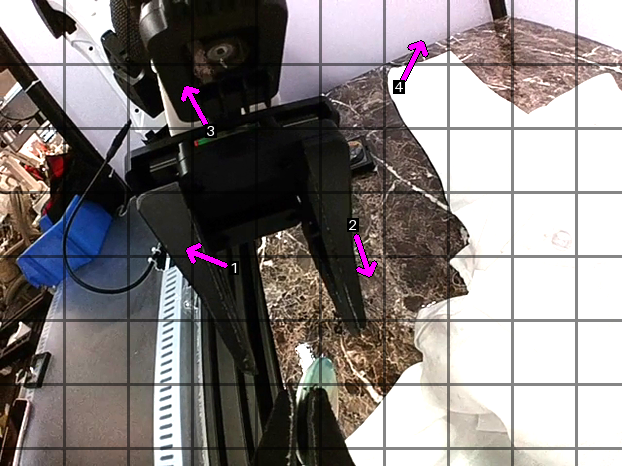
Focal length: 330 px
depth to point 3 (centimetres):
8.5
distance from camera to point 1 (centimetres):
11.6
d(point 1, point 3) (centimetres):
5.7
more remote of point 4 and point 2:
point 4
